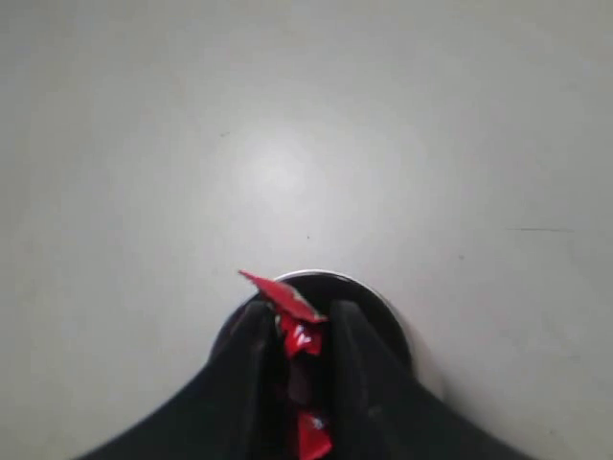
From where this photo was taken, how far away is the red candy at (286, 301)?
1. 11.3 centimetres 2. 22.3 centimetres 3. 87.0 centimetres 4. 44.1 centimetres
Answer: 1. 11.3 centimetres
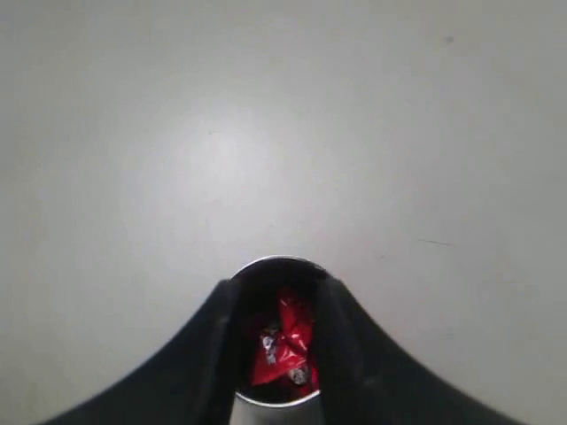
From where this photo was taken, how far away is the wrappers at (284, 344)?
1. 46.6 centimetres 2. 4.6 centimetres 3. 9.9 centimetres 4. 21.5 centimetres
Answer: 4. 21.5 centimetres
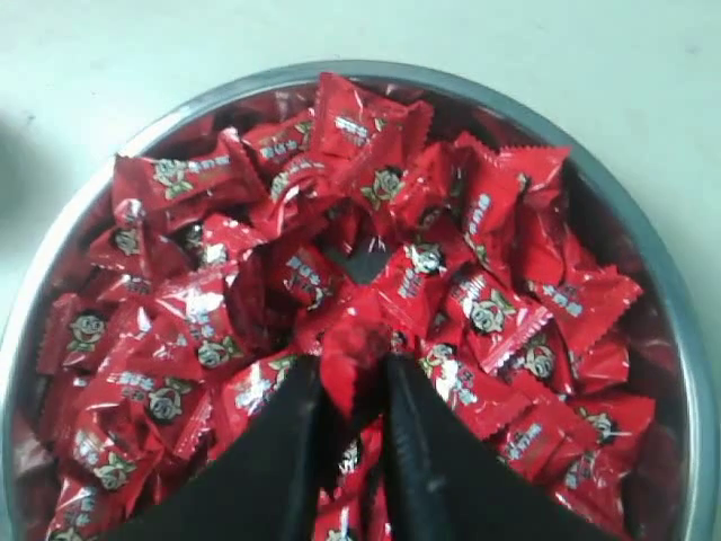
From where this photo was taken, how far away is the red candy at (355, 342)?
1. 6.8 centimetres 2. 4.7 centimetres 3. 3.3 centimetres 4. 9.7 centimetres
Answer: 4. 9.7 centimetres
